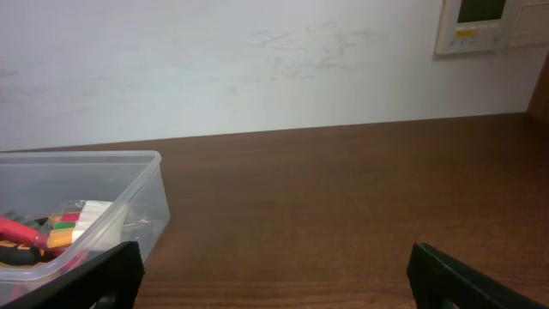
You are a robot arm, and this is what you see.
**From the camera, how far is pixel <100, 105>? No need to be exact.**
Roughly 61 cm

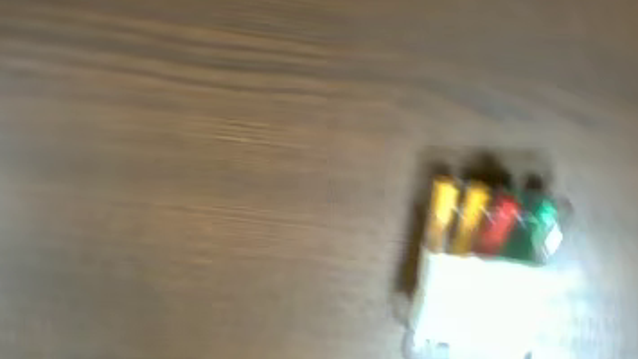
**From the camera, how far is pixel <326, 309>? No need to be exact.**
Roughly 35 cm

